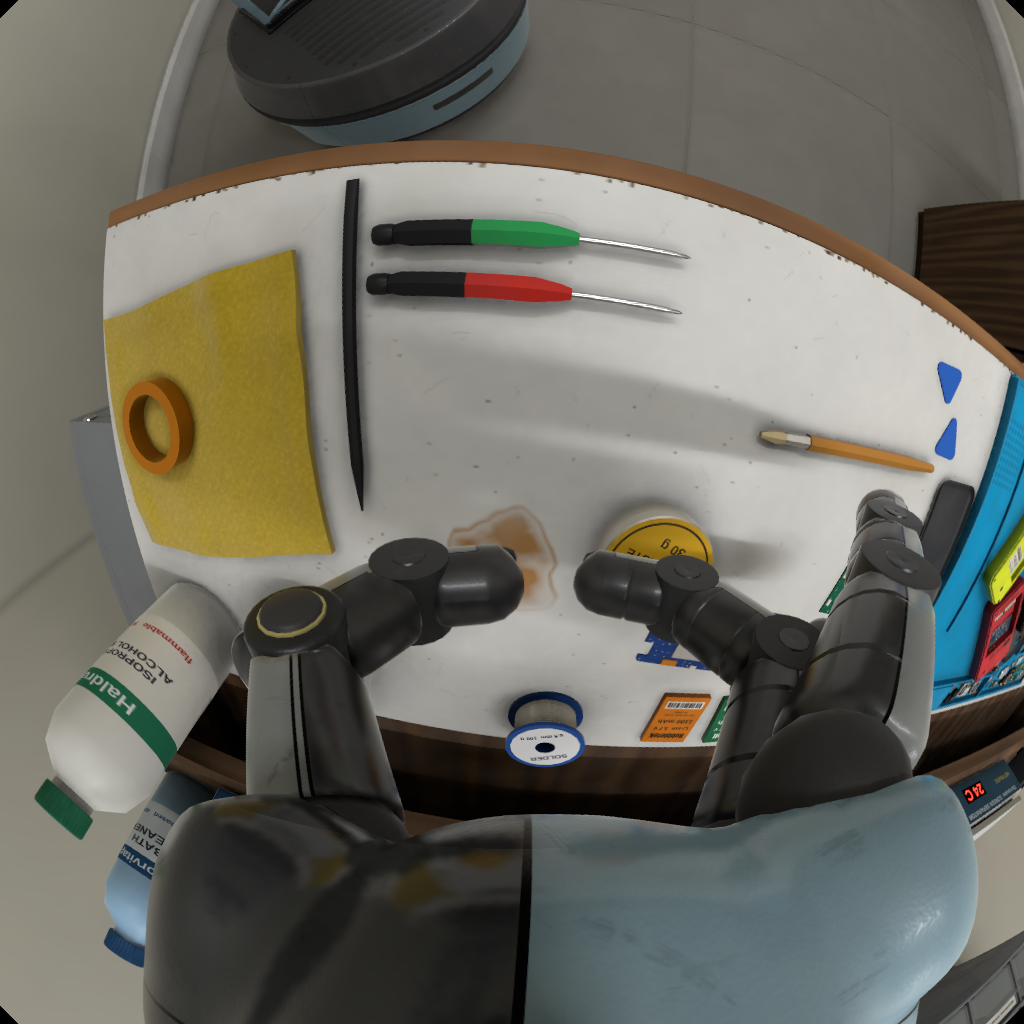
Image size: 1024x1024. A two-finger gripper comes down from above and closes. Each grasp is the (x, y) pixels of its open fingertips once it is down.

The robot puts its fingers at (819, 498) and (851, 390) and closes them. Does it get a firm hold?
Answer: Yes

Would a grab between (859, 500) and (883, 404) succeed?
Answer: Yes

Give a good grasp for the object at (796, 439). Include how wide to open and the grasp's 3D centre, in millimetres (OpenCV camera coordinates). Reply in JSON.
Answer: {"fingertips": [[851, 478], [865, 423]], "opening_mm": 30, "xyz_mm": [173, -30, 164]}

